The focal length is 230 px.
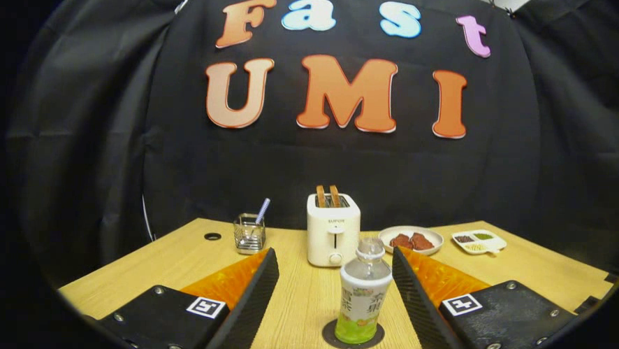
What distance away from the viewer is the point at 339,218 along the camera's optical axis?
0.496m

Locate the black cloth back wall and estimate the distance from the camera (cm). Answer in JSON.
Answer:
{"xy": [337, 168], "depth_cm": 82.0}

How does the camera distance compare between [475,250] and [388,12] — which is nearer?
[475,250]

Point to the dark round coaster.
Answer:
[330, 337]

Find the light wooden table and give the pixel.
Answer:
(532, 276)

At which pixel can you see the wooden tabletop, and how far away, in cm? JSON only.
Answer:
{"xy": [302, 315], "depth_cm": 34.0}

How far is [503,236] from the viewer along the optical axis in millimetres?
533

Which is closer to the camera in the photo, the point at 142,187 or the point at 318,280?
the point at 318,280

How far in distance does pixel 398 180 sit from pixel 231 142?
2.159 ft

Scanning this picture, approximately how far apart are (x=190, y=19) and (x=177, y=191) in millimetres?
984

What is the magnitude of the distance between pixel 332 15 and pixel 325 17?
35mm

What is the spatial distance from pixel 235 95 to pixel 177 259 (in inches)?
27.45

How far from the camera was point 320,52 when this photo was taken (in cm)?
77.6

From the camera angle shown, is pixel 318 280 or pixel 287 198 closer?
pixel 318 280

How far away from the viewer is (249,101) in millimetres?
819

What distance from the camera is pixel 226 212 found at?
88.5cm

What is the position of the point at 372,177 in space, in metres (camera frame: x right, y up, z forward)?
(0.230, -0.014, 0.814)

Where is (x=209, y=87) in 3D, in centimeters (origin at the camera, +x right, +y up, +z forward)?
(-42.7, 39.8, 82.8)

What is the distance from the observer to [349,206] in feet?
1.771

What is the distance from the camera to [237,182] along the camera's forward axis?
0.864 meters

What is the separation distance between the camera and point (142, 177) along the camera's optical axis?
0.819 metres
